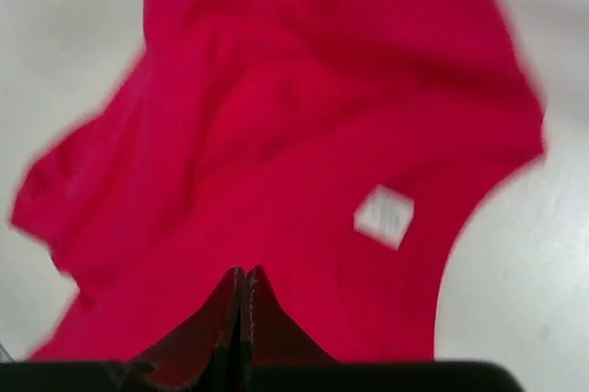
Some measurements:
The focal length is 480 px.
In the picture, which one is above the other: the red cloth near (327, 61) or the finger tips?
the red cloth near (327, 61)

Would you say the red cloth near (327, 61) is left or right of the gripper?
right

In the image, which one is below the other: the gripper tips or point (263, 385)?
point (263, 385)

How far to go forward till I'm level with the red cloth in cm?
18.4 centimeters

